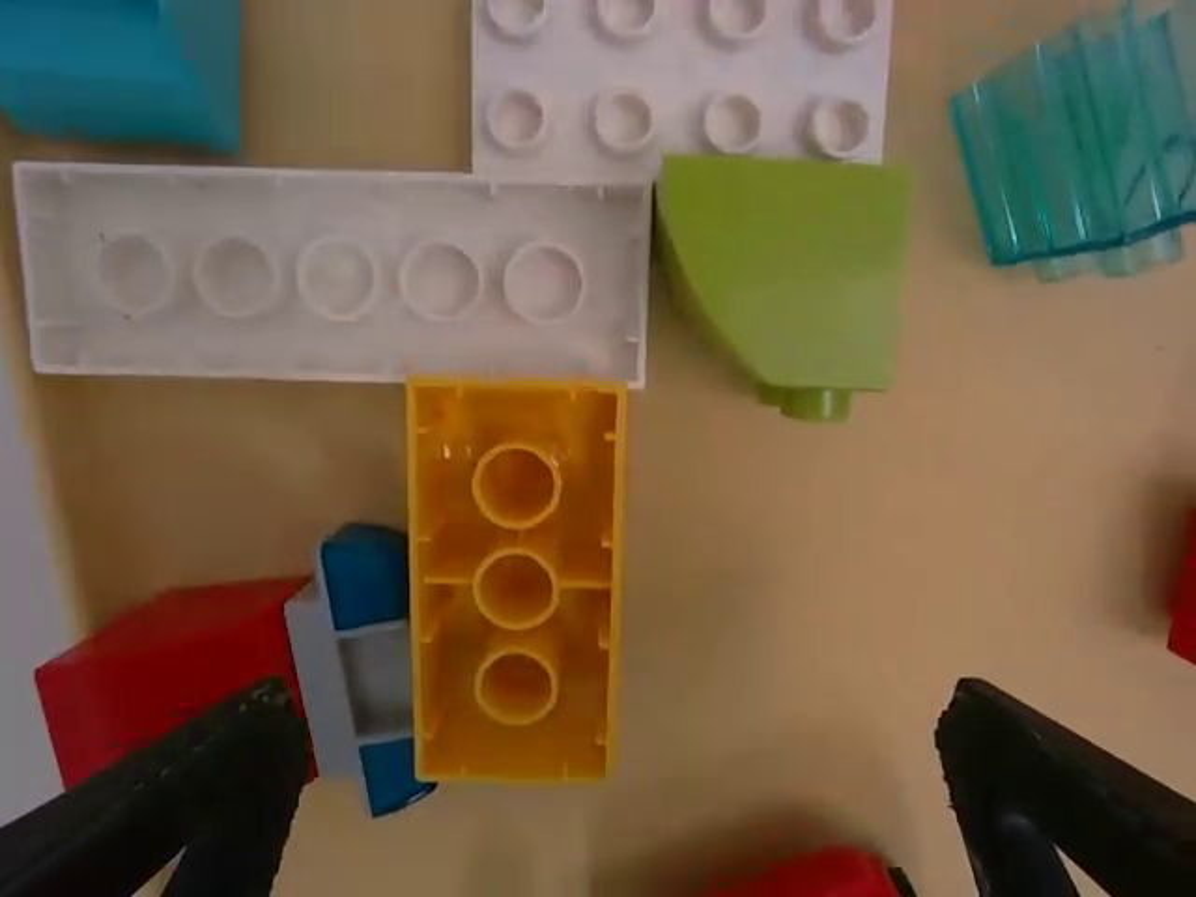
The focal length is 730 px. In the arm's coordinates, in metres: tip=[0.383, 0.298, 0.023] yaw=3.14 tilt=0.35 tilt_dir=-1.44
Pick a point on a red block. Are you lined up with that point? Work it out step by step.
Red block: at (178, 679)
Going straight down, the gripper lands at: (623, 659)
Error right in the picture ≈ -0.069 m
Error up in the picture ≈ -0.002 m
Picture right, in the arm's axes = (cos(yaw), sin(yaw)) = (cos(3.14), sin(3.14)) = (-1.000, 0.002)
Picture up, in the arm's axes = (-sin(yaw), cos(yaw)) = (-0.002, -1.000)
Move = error right × picture right + error up × picture up = -0.069 × (-1.000, 0.002) + (-0.002) × (-0.002, -1.000) = (0.069, 0.002) m
Goal = tip + move = (0.383, 0.298) + (0.069, 0.002) = (0.452, 0.300) m
Distance to move = √(0.069² + 0.002²) = 0.069 m
Lined up (within 0.02 m)? 0.069 ≥ 0.02, so no
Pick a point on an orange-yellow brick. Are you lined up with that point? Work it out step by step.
Orange-yellow brick: at (518, 585)
Going straight down, the gripper lands at: (623, 659)
Error right in the picture ≈ -0.017 m
Error up in the picture ≈ 0.011 m
Picture right, in the arm's axes = (cos(yaw), sin(yaw)) = (cos(3.14), sin(3.14)) = (-1.000, 0.002)
Picture up, in the arm's axes = (-sin(yaw), cos(yaw)) = (-0.002, -1.000)
Move = error right × picture right + error up × picture up = -0.017 × (-1.000, 0.002) + 0.011 × (-0.002, -1.000) = (0.017, -0.011) m
Goal = tip + move = (0.383, 0.298) + (0.017, -0.011) = (0.400, 0.287) m
Distance to move = √(0.017² + (-0.011)²) = 0.02025 m
Lined up (within 0.02 m)? 0.02025 ≥ 0.02, so no
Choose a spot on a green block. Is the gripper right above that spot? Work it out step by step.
Green block: at (802, 271)
Going straight down, the gripper lands at: (623, 659)
Error right in the picture ≈ 0.025 m
Error up in the picture ≈ 0.058 m
Picture right, in the arm's axes = (cos(yaw), sin(yaw)) = (cos(3.14), sin(3.14)) = (-1.000, 0.002)
Picture up, in the arm's axes = (-sin(yaw), cos(yaw)) = (-0.002, -1.000)
Move = error right × picture right + error up × picture up = 0.025 × (-1.000, 0.002) + 0.058 × (-0.002, -1.000) = (-0.025, -0.058) m
Goal = tip + move = (0.383, 0.298) + (-0.025, -0.058) = (0.358, 0.240) m
Distance to move = √((-0.025)² + (-0.058)²) = 0.063 m
Lined up (within 0.02 m)? 0.063 ≥ 0.02, so no
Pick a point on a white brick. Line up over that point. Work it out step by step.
White brick: at (339, 275)
Going straight down, the gripper lands at: (623, 659)
Error right in the picture ≈ -0.045 m
Error up in the picture ≈ 0.061 m
Picture right, in the arm's axes = (cos(yaw), sin(yaw)) = (cos(3.14), sin(3.14)) = (-1.000, 0.002)
Picture up, in the arm's axes = (-sin(yaw), cos(yaw)) = (-0.002, -1.000)
Move = error right × picture right + error up × picture up = -0.045 × (-1.000, 0.002) + 0.061 × (-0.002, -1.000) = (0.045, -0.061) m
Goal = tip + move = (0.383, 0.298) + (0.045, -0.061) = (0.428, 0.237) m
Distance to move = √(0.045² + (-0.061)²) = 0.076 m
Already lined up (within 0.02 m)? 0.076 ≥ 0.02, so no
